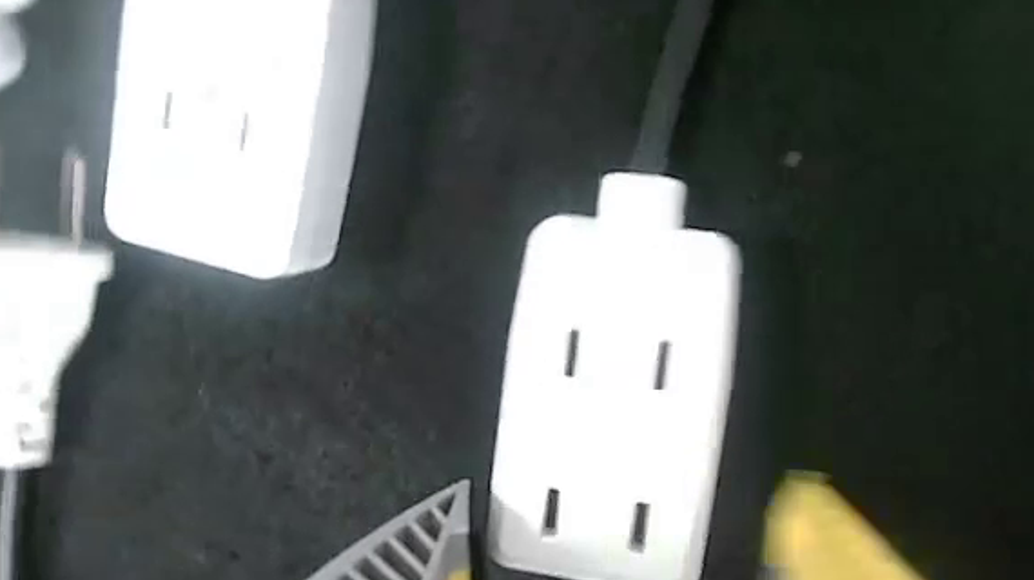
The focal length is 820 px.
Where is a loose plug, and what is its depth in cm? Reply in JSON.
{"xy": [28, 318], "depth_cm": 13.3}
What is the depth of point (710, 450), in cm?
11.1
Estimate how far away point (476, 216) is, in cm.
13.2
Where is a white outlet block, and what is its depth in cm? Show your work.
Pixel: (615, 374)
Edge pixels: (506, 362), (730, 396)
Span in the image = sqrt((730 - 506)^2 + (396 - 362)^2) = 227 px
Physical span ≈ 3.1 cm
Distance = focal length * physical span / span in the image = 820 * 3.1 / 227 = 11.2 cm
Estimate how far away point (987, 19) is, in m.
0.12
